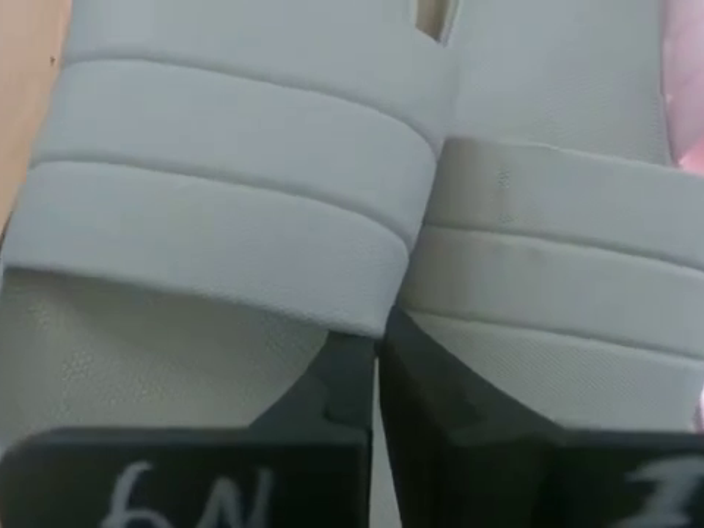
> Looking at this photo, is the spot at pixel 649,298 or the spot at pixel 376,112 farther from where the picture was taken?
[1] the spot at pixel 649,298
[2] the spot at pixel 376,112
1
> In this picture, how far from the camera is the spot at pixel 68,314?
[1] 4.2 in
[2] 2.2 in
1
> Judge whether the spot at pixel 638,358 lies more than 3 in away from the camera.
[1] Yes
[2] No
1
> Need depth of the spot at pixel 423,68 from the camera.
[1] 6.1 in
[2] 4.0 in
2
